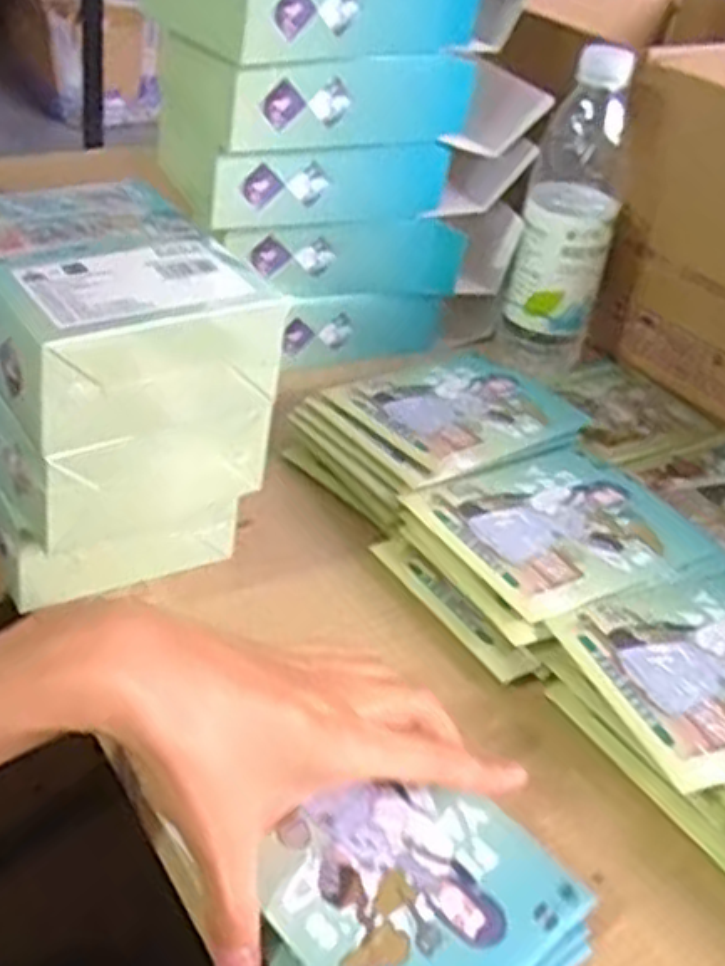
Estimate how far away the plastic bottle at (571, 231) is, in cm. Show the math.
Endpoints: (607, 42), (535, 374)
True size ≈ 23.7 cm
Size in pixels = √((607 − 535)² + (374 − 42)²) = 340 px
Focal length ≈ 1050 px
Depth = focal length × true size ÷ size in pixels = 1050 × 23.7 ÷ 340 = 73.2 cm
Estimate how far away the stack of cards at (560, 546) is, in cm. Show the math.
Endpoints: (403, 499), (718, 559)
True size ≈ 17.6 cm
Size in pixels = √((718 − 403)² + (559 − 499)²) = 321 px
Depth = focal length × true size ÷ size in pixels = 1050 × 17.6 ÷ 321 = 57.6 cm
